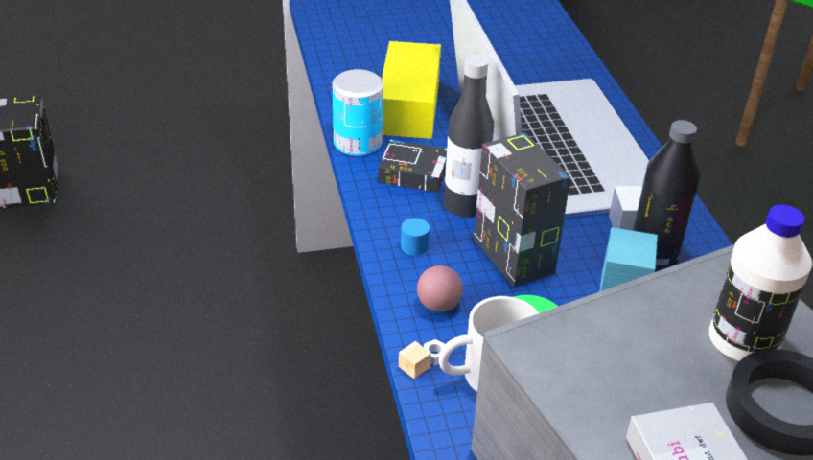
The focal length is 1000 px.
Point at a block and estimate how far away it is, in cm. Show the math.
Position in the image: (414, 359)
Opposite edges: (402, 350), (426, 369)
Apparent size = sqrt((426 - 402)**2 + (369 - 350)**2) = 31 px
Actual size ~ 3.6 cm
Depth = focal length * actual size / apparent size = 1000 * 3.6 / 31 = 116.1 cm
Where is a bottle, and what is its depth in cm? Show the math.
Position in the image: (669, 194)
Opposite edges: (641, 189), (693, 202)
Apparent size = sqrt((693 - 641)**2 + (202 - 189)**2) = 54 px
Actual size ~ 6.5 cm
Depth = focal length * actual size / apparent size = 1000 * 6.5 / 54 = 120.4 cm
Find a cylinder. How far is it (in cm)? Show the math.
Position in the image: (414, 237)
Opposite edges: (415, 218), (415, 255)
Apparent size = 255 - 218 = 37 px
Actual size ~ 4.8 cm
Depth = focal length * actual size / apparent size = 1000 * 4.8 / 37 = 129.7 cm
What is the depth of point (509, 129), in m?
1.317
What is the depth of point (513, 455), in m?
0.988
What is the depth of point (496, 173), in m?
1.247
